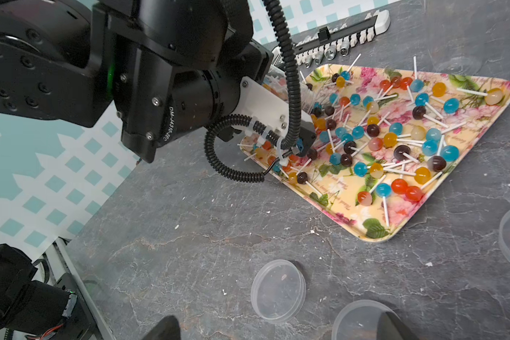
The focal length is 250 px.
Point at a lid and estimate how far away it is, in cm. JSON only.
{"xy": [279, 282], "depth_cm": 25.4}
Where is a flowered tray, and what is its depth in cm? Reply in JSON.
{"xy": [336, 180], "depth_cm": 29.2}
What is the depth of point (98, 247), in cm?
49.1
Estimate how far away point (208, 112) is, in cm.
21.2
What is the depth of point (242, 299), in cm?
26.4
